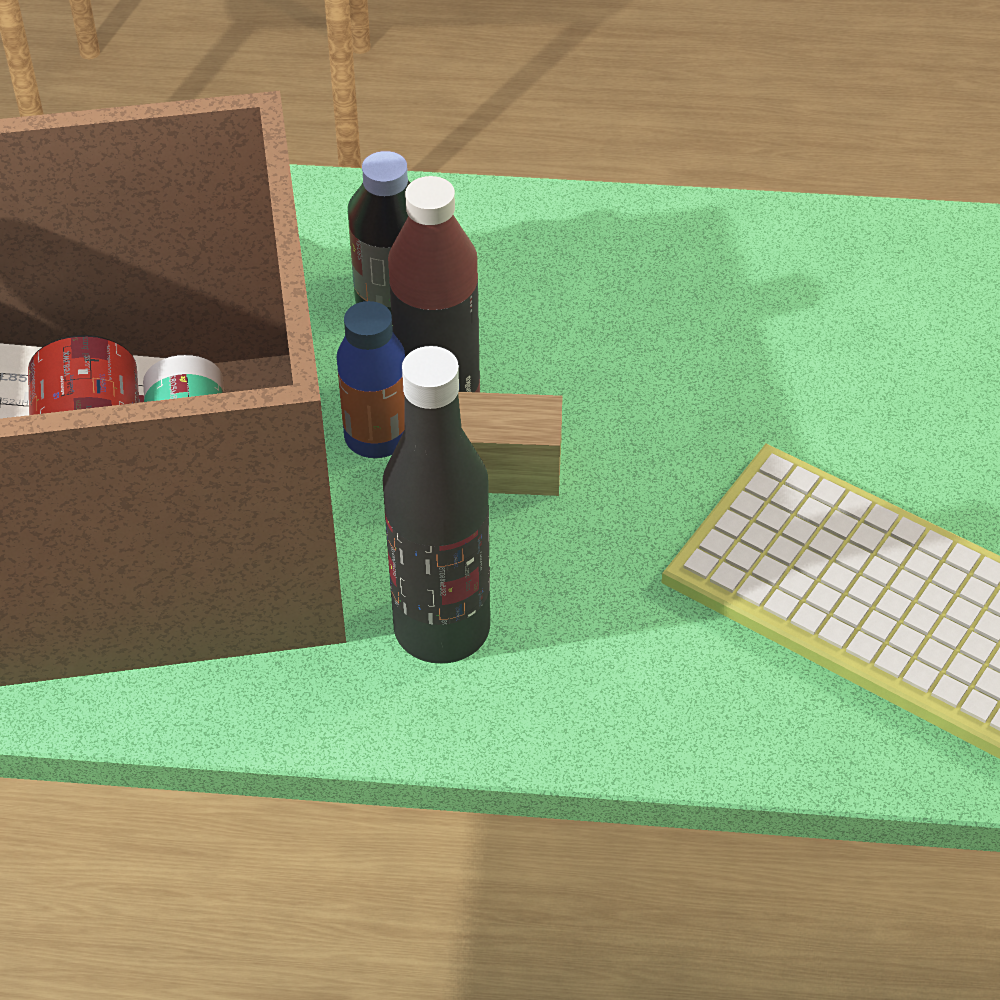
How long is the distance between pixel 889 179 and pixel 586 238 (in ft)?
4.373

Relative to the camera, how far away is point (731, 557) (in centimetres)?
129.2

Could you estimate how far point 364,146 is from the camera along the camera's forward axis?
9.131 ft

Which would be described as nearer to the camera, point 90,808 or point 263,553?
point 263,553

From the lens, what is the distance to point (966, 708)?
4.000 ft

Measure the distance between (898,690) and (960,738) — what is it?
0.149ft

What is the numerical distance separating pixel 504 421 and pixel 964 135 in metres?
1.654

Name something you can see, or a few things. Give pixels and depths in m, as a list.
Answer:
- bottle (371,381): 1.312 m

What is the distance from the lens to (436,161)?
9.064ft

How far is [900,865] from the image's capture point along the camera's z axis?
2.079m

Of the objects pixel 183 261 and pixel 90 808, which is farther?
pixel 90 808

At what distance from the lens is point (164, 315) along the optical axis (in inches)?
54.31

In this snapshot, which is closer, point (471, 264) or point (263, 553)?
point (263, 553)

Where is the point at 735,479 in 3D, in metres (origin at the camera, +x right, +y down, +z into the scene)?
(0.154, -0.013, 1.355)

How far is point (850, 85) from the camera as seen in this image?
2.859 m

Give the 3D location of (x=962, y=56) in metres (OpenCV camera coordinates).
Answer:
(0.647, -0.620, 2.898)

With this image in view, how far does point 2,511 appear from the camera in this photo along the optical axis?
1.133 m

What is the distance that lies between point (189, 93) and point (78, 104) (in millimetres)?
152
